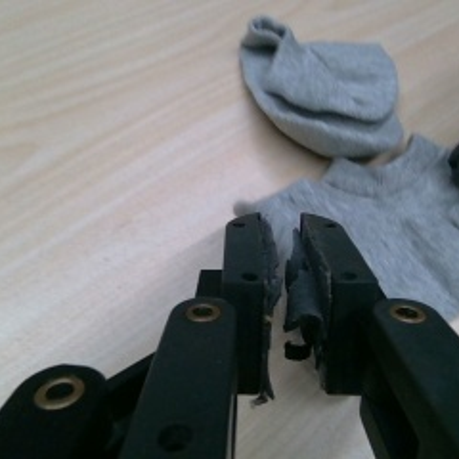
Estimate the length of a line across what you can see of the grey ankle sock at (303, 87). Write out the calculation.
Real size ≈ 7.7 cm
Edge pixels: (244, 73), (392, 110)
Apparent size = √((392 - 244)² + (110 - 73)²) = 153 px
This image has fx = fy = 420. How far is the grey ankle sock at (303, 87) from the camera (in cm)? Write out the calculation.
Depth = focal length × real size / apparent size = 420 × 7.7 / 153 = 21.1 cm
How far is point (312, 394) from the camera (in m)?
0.142
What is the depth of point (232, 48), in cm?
23.5
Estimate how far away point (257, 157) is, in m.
0.194
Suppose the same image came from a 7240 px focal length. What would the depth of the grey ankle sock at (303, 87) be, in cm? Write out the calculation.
Depth = focal length × real size / apparent size = 7240 × 7.7 / 153 = 364.4 cm
